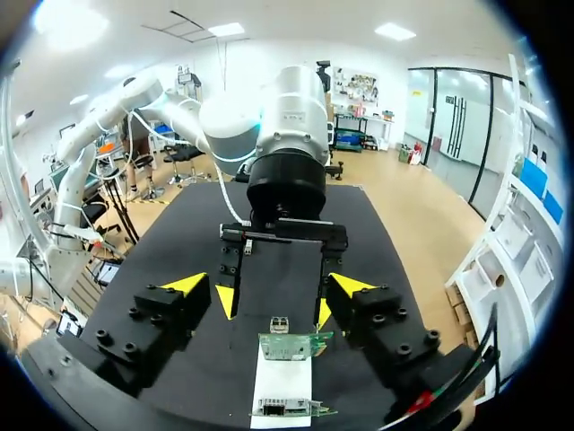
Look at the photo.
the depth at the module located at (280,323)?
Roughly 5.3 in from the viewpoint.
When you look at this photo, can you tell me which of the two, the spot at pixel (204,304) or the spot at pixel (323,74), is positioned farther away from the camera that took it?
The spot at pixel (323,74) is more distant.
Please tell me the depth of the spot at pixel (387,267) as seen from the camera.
Roughly 13.7 in.
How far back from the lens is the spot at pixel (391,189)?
Estimated at 84.5 in.
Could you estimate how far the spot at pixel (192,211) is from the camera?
Estimated at 21.5 in.
